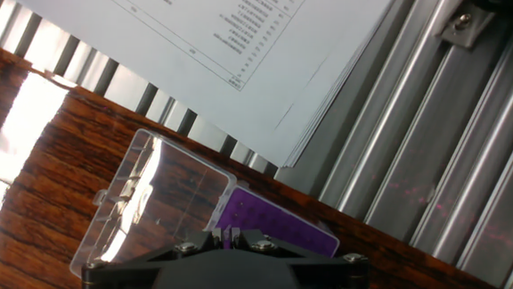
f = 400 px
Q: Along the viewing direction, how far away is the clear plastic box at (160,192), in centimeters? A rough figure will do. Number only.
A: 33
